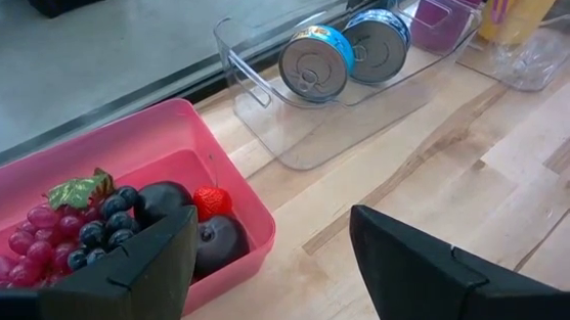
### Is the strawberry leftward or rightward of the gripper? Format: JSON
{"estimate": "left"}

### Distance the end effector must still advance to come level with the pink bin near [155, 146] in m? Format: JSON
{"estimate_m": 0.255}

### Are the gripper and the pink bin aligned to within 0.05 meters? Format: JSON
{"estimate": false}

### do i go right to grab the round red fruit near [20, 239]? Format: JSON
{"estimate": false}

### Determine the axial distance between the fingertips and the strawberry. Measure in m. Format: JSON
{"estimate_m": 0.168}

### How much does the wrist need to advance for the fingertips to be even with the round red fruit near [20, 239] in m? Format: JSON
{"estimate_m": 0.129}

